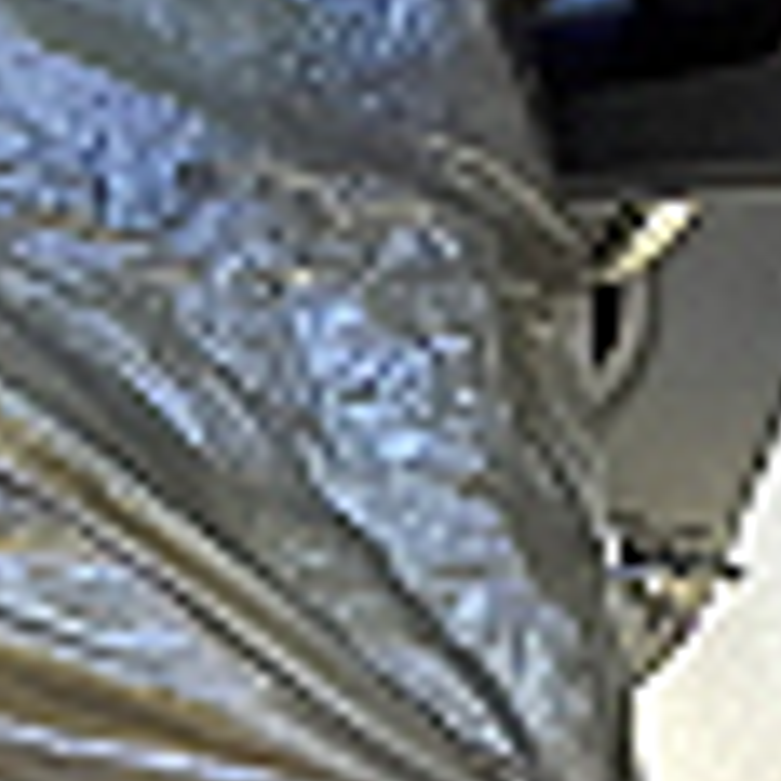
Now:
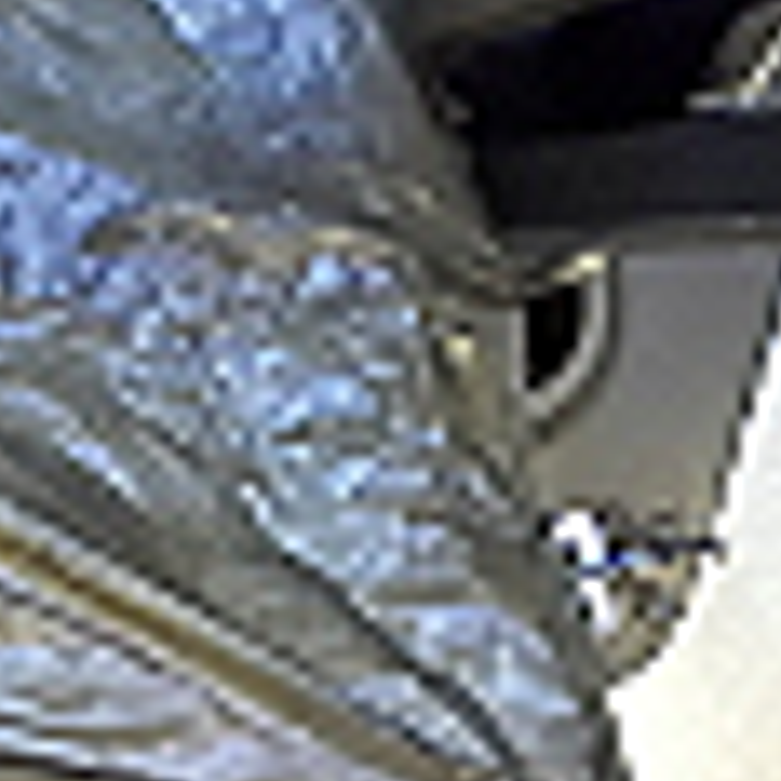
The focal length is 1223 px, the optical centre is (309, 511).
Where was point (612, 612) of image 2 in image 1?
[632, 619]
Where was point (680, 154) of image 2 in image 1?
[752, 95]
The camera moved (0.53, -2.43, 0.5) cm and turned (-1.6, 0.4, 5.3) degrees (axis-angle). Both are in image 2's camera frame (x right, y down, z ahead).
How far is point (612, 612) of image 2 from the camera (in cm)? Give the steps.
Same point in image 1: (632, 619)
Lens distortion: small
With the camera's turn undone = (632, 619) rotated by (1.6, -0.4, -5.3) degrees = (629, 555)
Disparity in y = 555 − 612 = -57 px
Pixels from centre = 555 − 511 = 44 px
Depth = (focal length × move down − pixels from centre × move ahead) / disparity = (1223 × (-2.43) − 44 × 0.5) / (-57) = (-2971.89 − 22) / (-57) = -2993.89 / (-57) = 52.5 cm
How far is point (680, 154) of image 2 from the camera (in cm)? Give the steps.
Same point in image 1: (752, 95)
Lens distortion: small
With the camera's turn undone = (752, 95) rotated by (1.6, -0.4, -5.3) degrees = (705, 18)
Disparity in y = 18 − 154 = -136 px
Pixels from centre = 18 − 511 = -493 px
Depth = (focal length × move down − pixels from centre × move ahead) / disparity = (1223 × (-2.43) − (-493) × 0.5) / (-136) = (-2971.89 − (-246.5)) / (-136) = -2725.39 / (-136) = 20.0 cm
